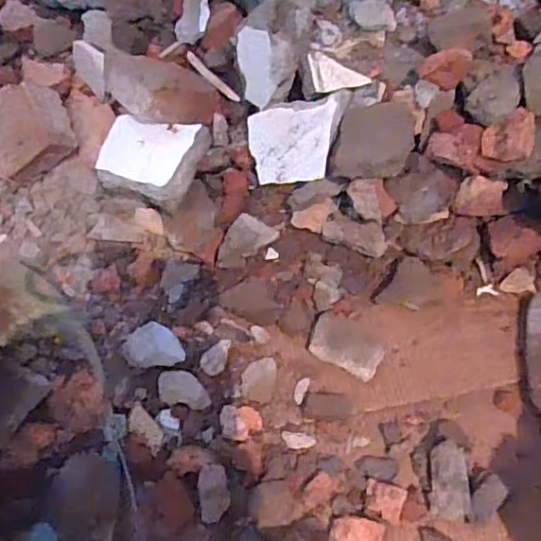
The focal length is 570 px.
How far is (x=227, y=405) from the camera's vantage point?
562 millimetres

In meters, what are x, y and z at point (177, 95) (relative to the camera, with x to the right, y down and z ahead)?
(-0.091, -0.172, 0.553)

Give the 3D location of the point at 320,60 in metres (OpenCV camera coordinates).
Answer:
(0.049, -0.207, 0.554)

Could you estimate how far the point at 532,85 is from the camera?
0.527m

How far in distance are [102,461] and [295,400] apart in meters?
0.187

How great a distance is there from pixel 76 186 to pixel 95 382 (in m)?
0.230

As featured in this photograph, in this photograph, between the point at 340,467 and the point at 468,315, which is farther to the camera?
the point at 468,315

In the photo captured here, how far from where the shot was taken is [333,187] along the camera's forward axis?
1.912 feet

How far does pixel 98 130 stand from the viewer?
2.034 feet

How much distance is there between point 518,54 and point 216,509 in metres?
0.514

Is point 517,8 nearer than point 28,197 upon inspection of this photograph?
Yes

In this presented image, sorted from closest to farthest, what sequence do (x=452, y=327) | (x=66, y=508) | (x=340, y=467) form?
1. (x=66, y=508)
2. (x=340, y=467)
3. (x=452, y=327)

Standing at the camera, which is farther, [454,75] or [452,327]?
[452,327]

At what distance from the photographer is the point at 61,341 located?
0.526 metres

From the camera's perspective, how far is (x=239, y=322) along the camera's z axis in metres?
0.598

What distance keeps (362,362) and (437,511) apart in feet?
0.488

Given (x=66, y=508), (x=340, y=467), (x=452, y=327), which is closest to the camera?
(x=66, y=508)

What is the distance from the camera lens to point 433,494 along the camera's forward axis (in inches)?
20.63

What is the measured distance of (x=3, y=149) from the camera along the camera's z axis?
608 mm

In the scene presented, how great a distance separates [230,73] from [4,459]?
43.2cm

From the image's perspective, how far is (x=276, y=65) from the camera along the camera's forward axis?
539 mm

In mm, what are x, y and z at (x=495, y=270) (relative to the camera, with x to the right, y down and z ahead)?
(249, 0, 628)

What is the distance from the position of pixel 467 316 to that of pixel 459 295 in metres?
0.024
